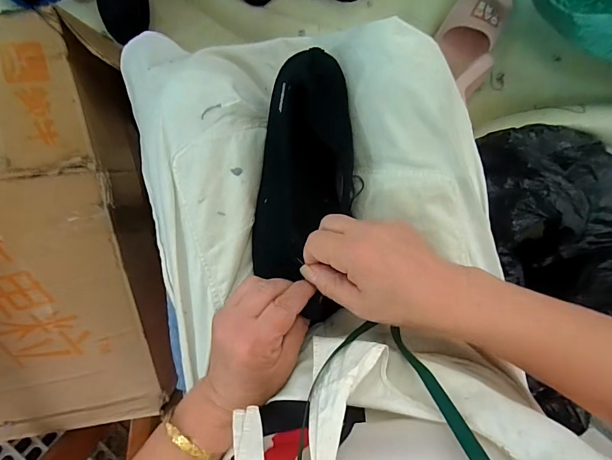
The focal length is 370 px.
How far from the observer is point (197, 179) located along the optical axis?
1.084 feet

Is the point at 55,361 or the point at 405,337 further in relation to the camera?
the point at 55,361

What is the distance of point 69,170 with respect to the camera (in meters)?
0.486

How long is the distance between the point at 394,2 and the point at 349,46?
493 millimetres

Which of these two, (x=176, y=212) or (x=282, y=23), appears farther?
(x=282, y=23)

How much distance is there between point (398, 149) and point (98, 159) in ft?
1.306

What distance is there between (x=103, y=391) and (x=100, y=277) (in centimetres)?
16.7

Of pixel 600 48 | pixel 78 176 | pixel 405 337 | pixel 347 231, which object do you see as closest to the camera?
pixel 347 231

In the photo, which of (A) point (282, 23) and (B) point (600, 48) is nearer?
(B) point (600, 48)

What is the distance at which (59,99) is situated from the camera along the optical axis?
1.555 ft

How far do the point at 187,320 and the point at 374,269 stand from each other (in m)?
0.197

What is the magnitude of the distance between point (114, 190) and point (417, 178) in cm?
40.6

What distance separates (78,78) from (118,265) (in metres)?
0.254

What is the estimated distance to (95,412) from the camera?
0.537 meters

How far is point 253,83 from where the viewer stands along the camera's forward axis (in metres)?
0.376

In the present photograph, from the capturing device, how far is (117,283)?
1.693 ft

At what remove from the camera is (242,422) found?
23.5 cm

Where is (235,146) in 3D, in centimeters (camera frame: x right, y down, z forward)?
(-6.3, -7.5, 33.7)

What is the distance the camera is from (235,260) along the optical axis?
34.6 cm

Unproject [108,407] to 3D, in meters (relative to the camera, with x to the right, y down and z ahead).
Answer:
(-0.285, 0.257, 0.539)

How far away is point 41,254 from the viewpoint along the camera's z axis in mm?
487

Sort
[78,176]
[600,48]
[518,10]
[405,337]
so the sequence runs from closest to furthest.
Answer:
[405,337], [78,176], [600,48], [518,10]

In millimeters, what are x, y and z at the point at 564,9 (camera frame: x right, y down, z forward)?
(401, -341, 576)
